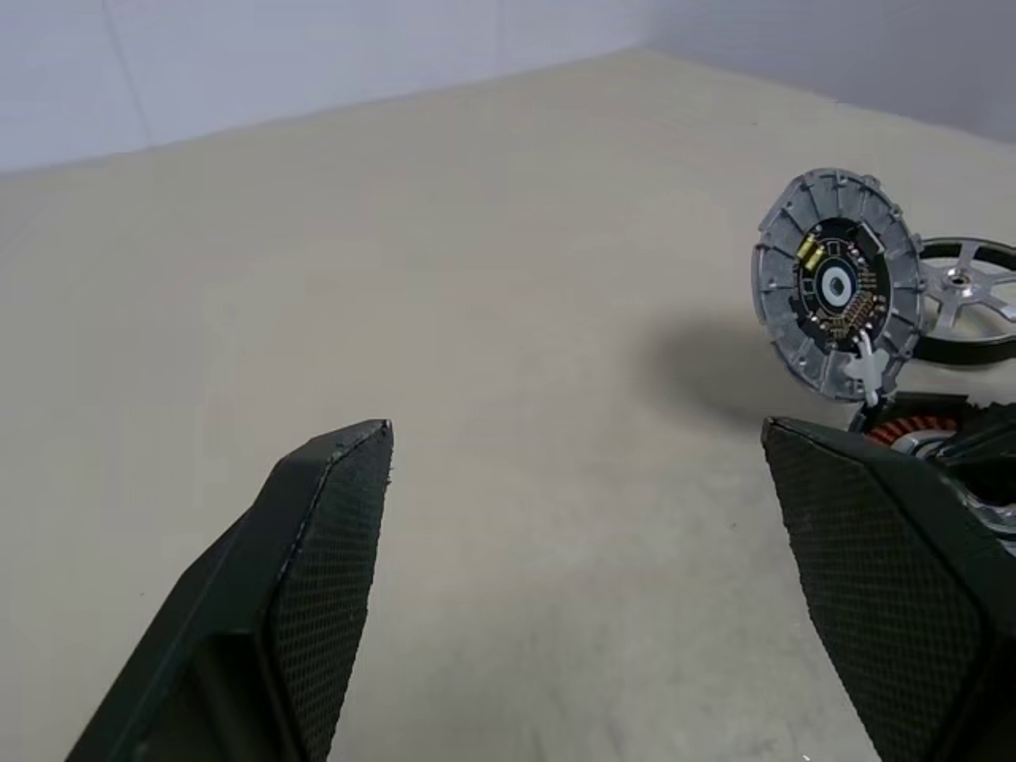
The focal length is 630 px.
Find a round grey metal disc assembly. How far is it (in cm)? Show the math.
Location: (837, 284)
Endpoints: (829, 397), (846, 173)
Size in the image = sqrt((846 - 829)^2 + (397 - 173)^2) = 225 px
Real size: about 8.3 cm
Depth = focal length * real size / size in the image = 630 * 8.3 / 225 = 23.2 cm
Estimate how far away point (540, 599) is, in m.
0.21
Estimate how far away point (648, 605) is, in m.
0.20
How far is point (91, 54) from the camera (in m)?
0.53
